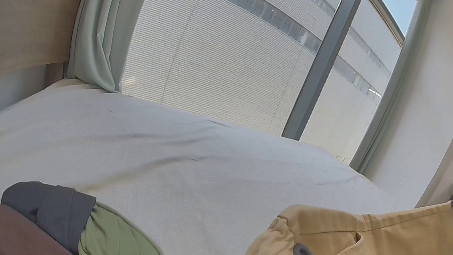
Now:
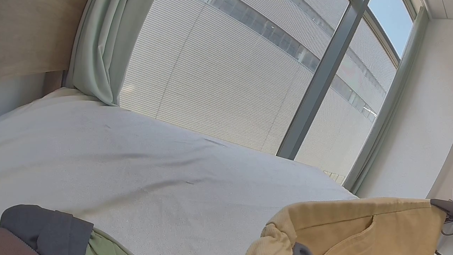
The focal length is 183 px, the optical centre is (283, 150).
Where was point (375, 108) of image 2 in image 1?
[380, 89]
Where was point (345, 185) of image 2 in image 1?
[351, 164]
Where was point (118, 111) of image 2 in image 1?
[121, 97]
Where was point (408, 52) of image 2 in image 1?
[412, 31]
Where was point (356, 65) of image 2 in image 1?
[359, 46]
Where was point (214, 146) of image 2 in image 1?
[218, 129]
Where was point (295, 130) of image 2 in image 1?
[300, 112]
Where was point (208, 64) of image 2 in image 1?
[209, 48]
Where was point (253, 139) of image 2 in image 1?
[257, 122]
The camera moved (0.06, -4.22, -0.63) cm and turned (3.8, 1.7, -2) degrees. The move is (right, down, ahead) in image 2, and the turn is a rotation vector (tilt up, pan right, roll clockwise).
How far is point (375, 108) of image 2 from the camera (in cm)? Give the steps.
In image 1: (380, 89)
Lens distortion: too large to triangulate
Estimated depth ≈ 202.9 cm
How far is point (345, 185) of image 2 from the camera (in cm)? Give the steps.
In image 1: (351, 164)
Lens distortion: small
Corrected for the turn = (351, 164) rotated by (-3.8, -1.7, 2) degrees = (345, 178)
Disparity in y = 178 - 185 = -7 px, too small to triangulate
Estimated depth ≈ 204.2 cm
